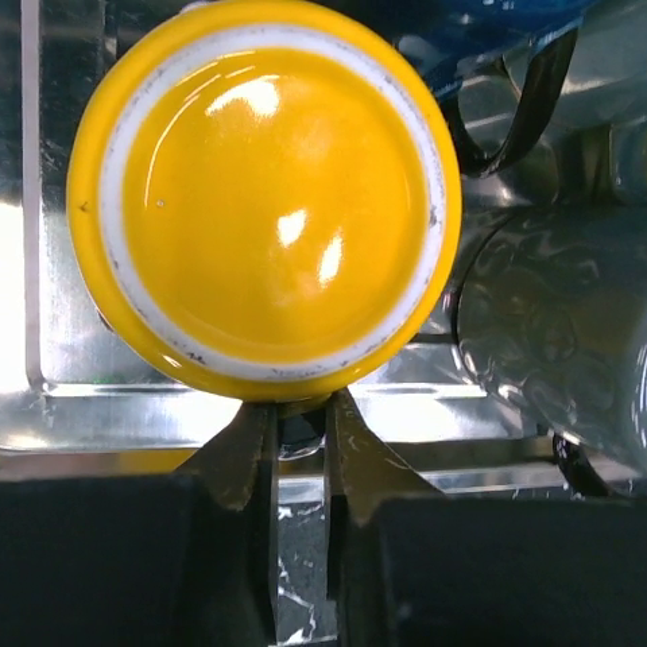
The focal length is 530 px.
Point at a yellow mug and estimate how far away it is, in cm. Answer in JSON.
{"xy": [264, 202], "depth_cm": 10.6}
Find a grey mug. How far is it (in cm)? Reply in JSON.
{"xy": [608, 351], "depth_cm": 14.6}
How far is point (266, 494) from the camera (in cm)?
7.9
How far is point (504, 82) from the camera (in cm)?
20.5
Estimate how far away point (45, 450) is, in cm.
18.5
